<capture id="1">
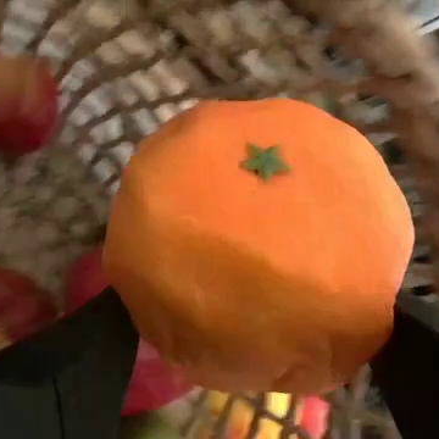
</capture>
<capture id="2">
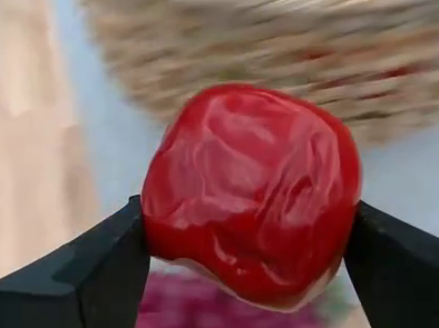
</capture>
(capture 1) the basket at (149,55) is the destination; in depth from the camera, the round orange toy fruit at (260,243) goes farther
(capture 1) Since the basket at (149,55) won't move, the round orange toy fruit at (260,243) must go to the left in the image to meet it.
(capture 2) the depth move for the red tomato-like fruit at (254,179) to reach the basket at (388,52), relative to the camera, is farther
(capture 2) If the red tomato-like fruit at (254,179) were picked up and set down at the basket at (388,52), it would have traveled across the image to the right.
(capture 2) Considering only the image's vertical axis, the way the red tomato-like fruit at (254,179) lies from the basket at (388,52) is down.
